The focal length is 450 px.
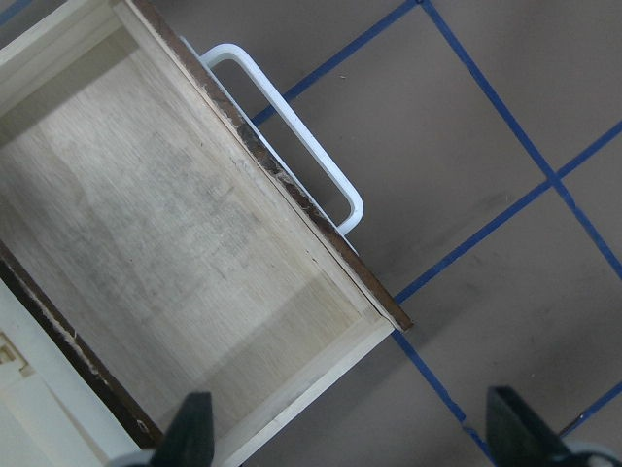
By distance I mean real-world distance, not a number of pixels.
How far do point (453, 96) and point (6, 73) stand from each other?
1.318ft

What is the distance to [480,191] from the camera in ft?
1.597

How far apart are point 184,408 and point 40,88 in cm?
32.3

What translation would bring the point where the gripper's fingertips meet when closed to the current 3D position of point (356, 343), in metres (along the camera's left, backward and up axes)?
(-0.018, -0.175, -0.024)

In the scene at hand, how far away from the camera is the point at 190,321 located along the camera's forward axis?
36.0cm

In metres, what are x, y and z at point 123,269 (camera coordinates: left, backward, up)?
(0.152, -0.355, -0.031)

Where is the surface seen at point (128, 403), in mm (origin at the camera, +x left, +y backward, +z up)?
(117, -279, -107)

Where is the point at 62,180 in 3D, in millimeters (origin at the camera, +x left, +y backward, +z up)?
(198, -350, 39)

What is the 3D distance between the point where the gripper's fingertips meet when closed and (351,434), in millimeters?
374

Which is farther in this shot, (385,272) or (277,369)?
(385,272)

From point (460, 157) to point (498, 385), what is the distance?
0.256 m

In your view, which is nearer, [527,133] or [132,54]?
[132,54]

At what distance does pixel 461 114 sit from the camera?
482 mm

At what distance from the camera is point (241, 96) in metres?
0.473

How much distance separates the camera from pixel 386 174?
18.97 inches

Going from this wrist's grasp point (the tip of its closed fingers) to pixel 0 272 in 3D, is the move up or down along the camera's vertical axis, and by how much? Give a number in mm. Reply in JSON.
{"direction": "up", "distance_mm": 35}

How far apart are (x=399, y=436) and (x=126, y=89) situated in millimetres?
440

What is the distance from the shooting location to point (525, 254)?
492 mm

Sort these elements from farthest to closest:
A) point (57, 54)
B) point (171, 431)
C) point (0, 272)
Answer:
1. point (57, 54)
2. point (0, 272)
3. point (171, 431)

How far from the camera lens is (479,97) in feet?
1.581

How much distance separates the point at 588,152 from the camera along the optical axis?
1.608 ft

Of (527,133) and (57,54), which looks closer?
(57,54)

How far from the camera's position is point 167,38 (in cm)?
29.3

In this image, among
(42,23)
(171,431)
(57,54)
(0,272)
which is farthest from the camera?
(57,54)

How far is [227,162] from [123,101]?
9.4 cm

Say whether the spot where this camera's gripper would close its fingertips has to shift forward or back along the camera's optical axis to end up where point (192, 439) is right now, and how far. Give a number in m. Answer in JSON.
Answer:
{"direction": "back", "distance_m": 0.039}

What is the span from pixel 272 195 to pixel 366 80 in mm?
215
